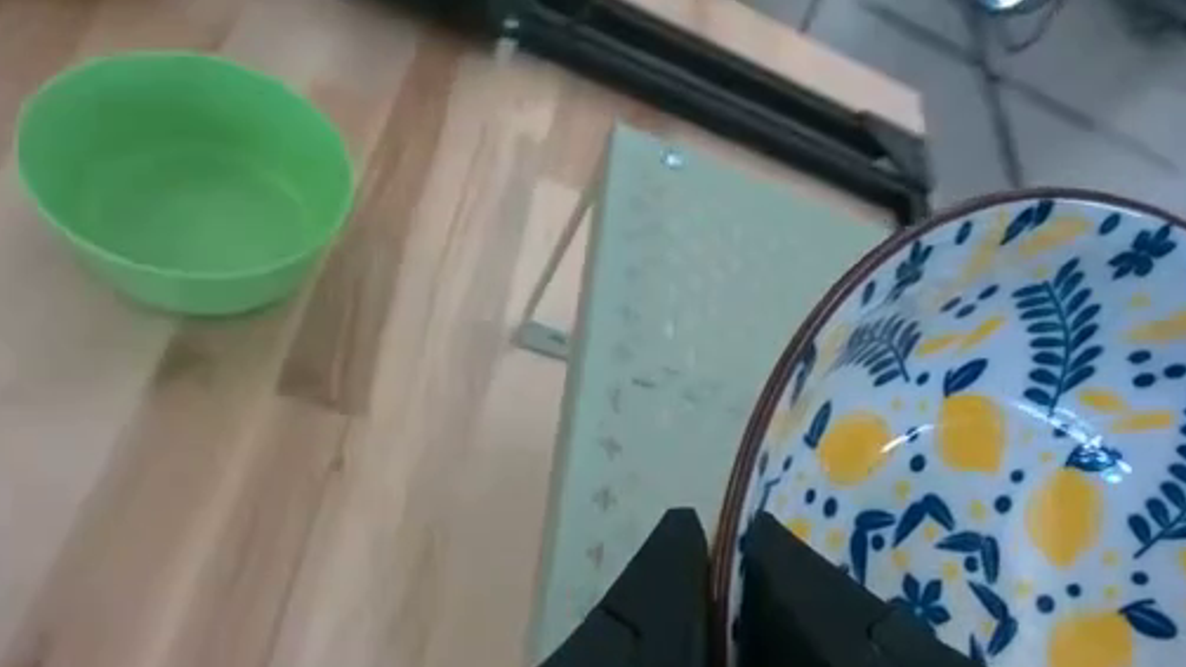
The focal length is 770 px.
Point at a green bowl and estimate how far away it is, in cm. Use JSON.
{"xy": [182, 159], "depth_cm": 34.5}
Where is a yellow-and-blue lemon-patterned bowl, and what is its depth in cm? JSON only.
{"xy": [1069, 432], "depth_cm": 17.1}
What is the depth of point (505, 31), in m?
0.47
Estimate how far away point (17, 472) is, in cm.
26.8
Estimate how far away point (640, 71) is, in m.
0.51
